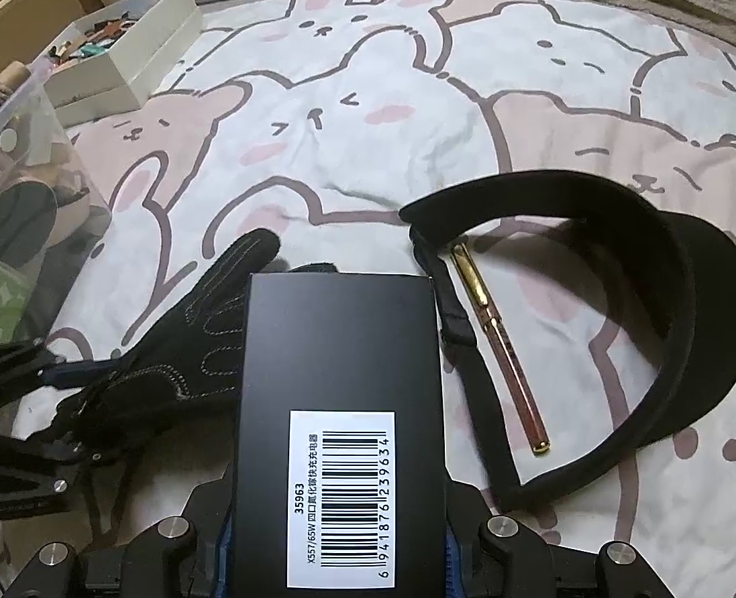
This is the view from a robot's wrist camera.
When you look at this photo, can you tell me which of the two, the spot at pixel column 199, row 39 or the spot at pixel column 510, row 109, is positioned farther away from the camera that took it?
The spot at pixel column 199, row 39.
Is it more than 6 inches from the camera to the spot at pixel column 581, row 139? Answer yes or no.
Yes.
If you measured from the camera, would the spot at pixel column 57, row 220 or the spot at pixel column 461, row 0 be closer?
The spot at pixel column 57, row 220.
Find the distance between the spot at pixel column 435, row 360 and the camera. Round it.
~4 inches.
